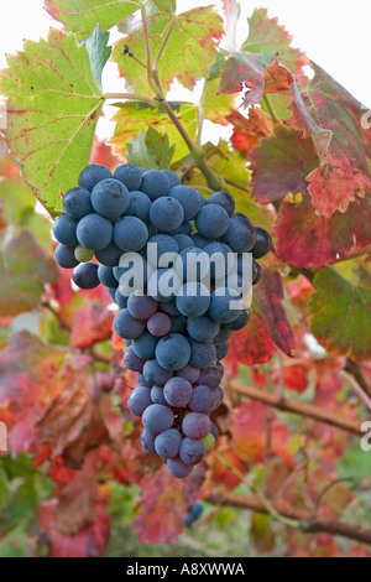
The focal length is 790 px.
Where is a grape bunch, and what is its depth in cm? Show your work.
Location: (165, 292)
Edges: (135, 166), (202, 458)
Size in the image = √((202 - 135)² + (458 - 166)²) = 300 px
Real size ≈ 12.0 cm
Depth = focal length × real size / size in the image = 790 × 12.0 / 300 = 31.6 cm
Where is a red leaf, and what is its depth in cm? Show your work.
Location: (273, 311)
Edges: (264, 271), (286, 354)
Size in the image = √((286 - 264)² + (354 - 271)²) = 86 px
Real size ≈ 4.2 cm
Depth = focal length × real size / size in the image = 790 × 4.2 / 86 = 38.6 cm
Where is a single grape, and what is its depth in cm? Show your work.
Location: (110, 198)
Edges: (103, 180), (116, 217)
Size in the image = √((116 - 103)² + (217 - 180)²) = 39 px
Real size ≈ 1.5 cm
Depth = focal length × real size / size in the image = 790 × 1.5 / 39 = 30.4 cm
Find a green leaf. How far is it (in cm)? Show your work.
Location: (155, 120)
Edges: (115, 128), (197, 123)
Size in the image = √((197 - 115)² + (128 - 123)²) = 82 px
Real size ≈ 4.1 cm
Depth = focal length × real size / size in the image = 790 × 4.1 / 82 = 39.5 cm
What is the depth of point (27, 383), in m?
0.56
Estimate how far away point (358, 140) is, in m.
0.36
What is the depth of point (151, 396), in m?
0.32
